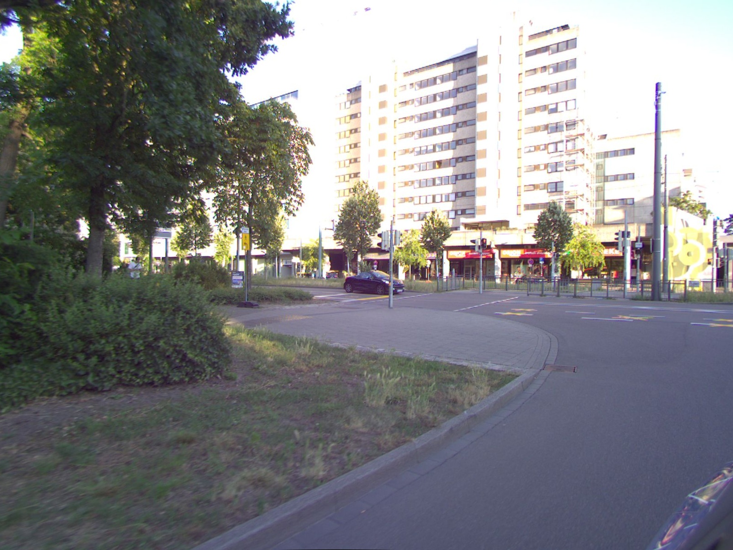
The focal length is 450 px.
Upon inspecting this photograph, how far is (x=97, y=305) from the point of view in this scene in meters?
5.49

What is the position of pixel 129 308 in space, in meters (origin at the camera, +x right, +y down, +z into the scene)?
(-2.81, 0.38, 5.22)

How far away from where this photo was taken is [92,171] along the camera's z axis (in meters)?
8.18

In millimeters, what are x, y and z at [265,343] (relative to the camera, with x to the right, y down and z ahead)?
(-1798, 1166, 7964)

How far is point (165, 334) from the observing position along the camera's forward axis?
5.24 m

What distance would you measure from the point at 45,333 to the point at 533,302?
18850mm

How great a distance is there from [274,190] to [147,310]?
14.2 meters

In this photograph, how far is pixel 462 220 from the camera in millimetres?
68248

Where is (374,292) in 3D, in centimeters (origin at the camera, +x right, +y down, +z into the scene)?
(46, 99, 2743)

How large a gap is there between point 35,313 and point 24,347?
1.42ft

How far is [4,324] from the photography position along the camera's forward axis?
499cm

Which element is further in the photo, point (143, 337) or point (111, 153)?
point (111, 153)

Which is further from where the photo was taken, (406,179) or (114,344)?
(406,179)

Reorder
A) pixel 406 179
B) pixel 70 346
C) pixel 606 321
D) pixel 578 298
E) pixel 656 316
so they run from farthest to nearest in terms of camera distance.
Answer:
pixel 406 179 → pixel 578 298 → pixel 656 316 → pixel 606 321 → pixel 70 346

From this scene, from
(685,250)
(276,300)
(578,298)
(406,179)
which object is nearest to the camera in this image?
(276,300)

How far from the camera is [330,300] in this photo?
2046 centimetres

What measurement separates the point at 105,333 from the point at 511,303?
17.2m

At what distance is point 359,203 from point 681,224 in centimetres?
3615

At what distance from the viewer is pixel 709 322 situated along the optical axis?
1311 cm

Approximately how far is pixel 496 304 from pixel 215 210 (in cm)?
1242

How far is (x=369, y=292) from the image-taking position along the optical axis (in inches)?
1084

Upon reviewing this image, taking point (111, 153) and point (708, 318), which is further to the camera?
point (708, 318)

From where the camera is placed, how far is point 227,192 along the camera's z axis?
1919 centimetres
